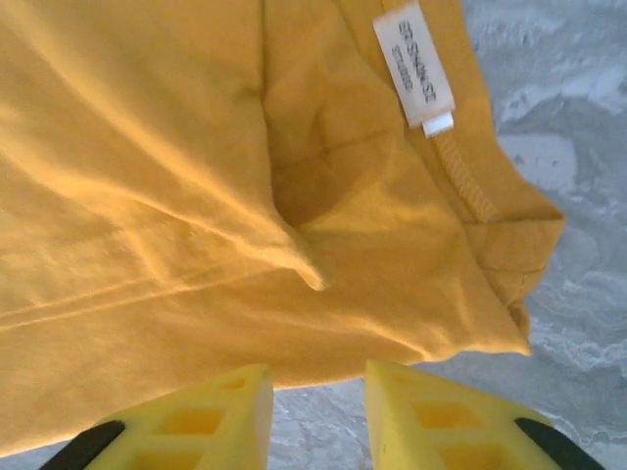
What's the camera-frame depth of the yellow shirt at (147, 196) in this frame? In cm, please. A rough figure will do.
13
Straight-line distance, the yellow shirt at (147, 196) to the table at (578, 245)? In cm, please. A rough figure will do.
16
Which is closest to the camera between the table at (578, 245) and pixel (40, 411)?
table at (578, 245)
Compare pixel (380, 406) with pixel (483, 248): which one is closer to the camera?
pixel (380, 406)
